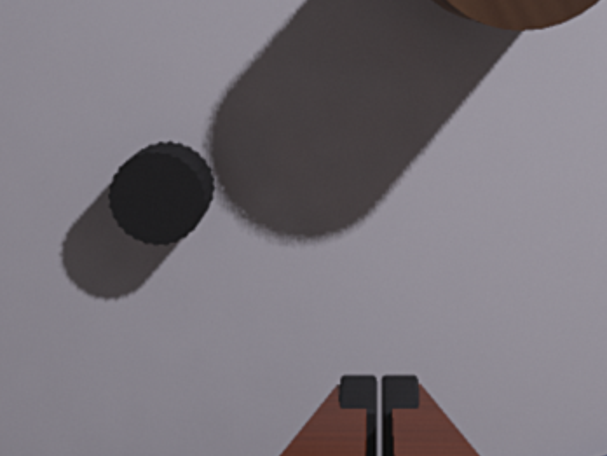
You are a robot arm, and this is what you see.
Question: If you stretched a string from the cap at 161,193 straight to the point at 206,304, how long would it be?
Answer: About 3.1 cm

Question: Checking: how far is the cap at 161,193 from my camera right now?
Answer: About 16.5 cm

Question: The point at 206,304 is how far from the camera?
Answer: About 18.3 cm

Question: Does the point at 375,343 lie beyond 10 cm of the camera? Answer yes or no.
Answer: Yes

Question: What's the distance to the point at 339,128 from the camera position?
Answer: About 17.1 cm

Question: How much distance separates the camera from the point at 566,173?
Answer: About 17.1 cm

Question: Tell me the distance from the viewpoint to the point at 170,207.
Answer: About 16.6 cm

